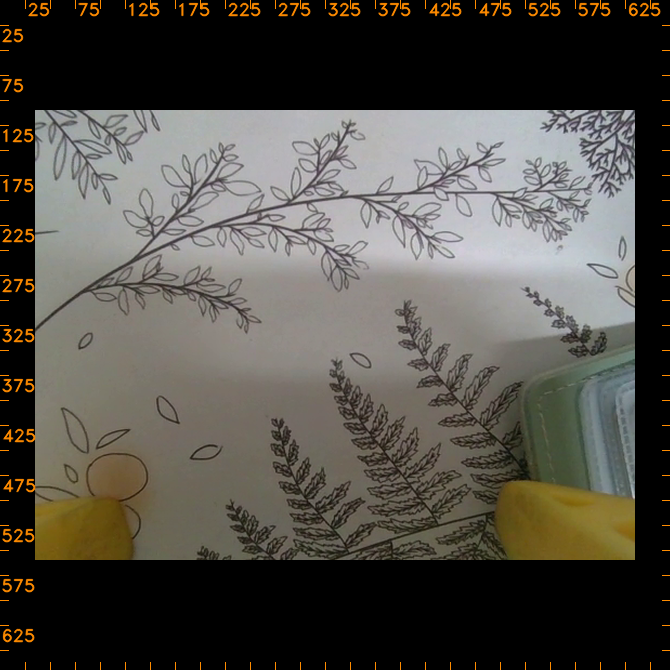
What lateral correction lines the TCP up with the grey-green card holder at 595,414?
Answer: right: 5.9 centimetres
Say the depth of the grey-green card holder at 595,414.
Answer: around 9.0 centimetres
